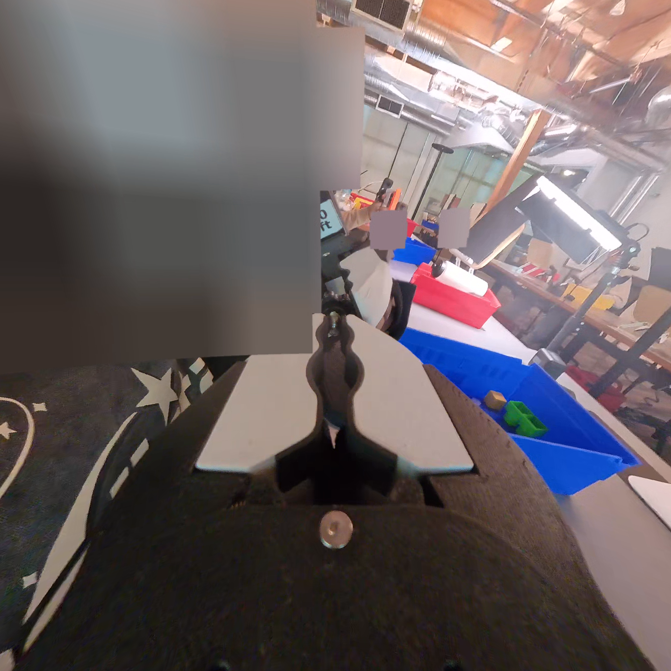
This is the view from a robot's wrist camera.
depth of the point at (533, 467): 6 centimeters
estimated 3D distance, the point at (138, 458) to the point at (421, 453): 25 centimeters
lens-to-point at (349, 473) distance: 28 centimeters
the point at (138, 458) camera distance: 22 centimeters
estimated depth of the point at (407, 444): 7 centimeters
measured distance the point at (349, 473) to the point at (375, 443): 24 centimeters
